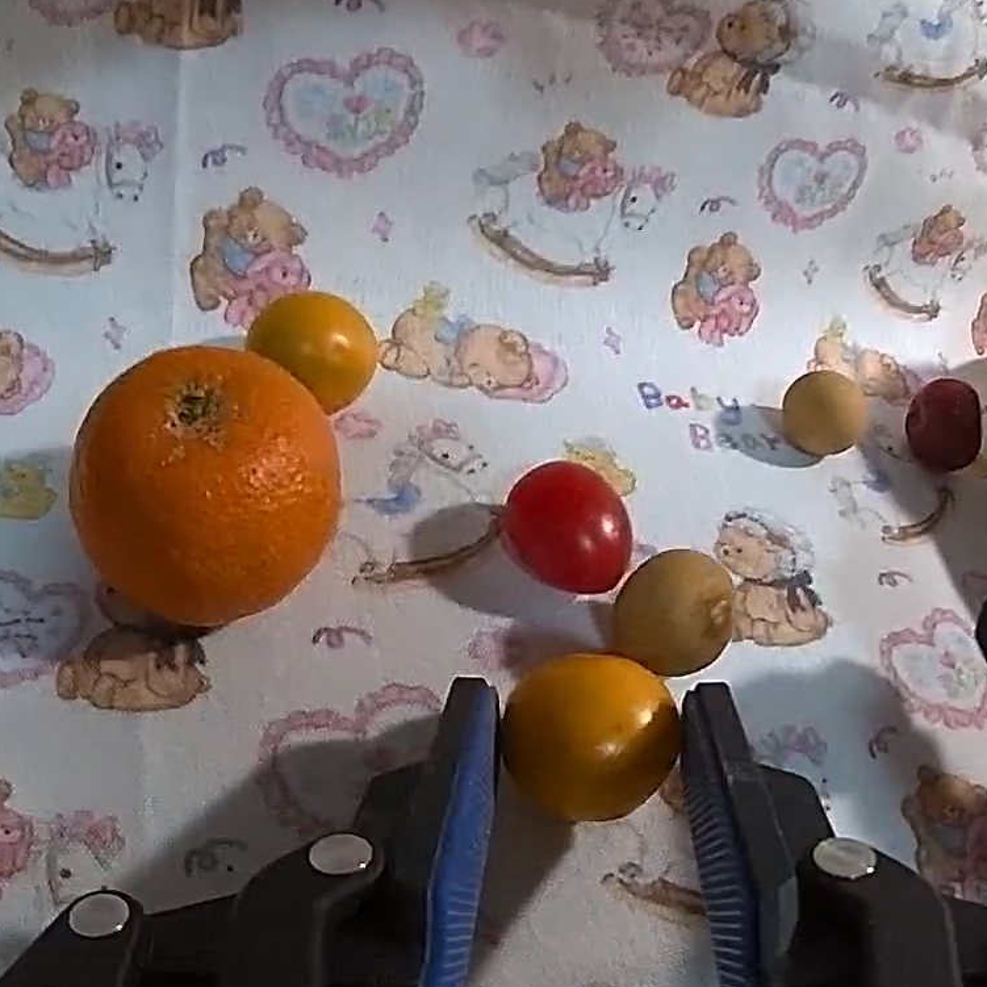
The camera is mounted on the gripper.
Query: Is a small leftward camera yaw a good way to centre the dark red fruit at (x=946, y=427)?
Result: No
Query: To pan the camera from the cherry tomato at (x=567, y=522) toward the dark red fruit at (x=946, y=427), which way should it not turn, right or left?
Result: Left
